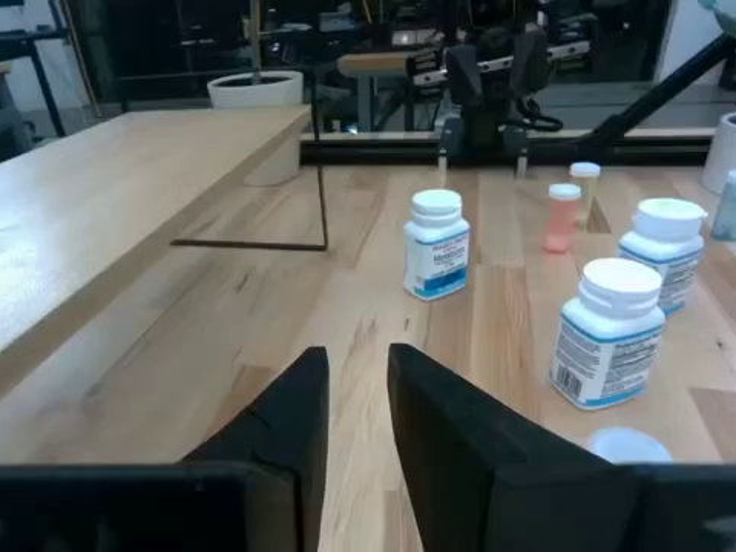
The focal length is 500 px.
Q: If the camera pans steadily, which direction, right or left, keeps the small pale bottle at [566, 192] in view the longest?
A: right
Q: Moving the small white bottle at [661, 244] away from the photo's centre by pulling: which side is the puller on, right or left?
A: right
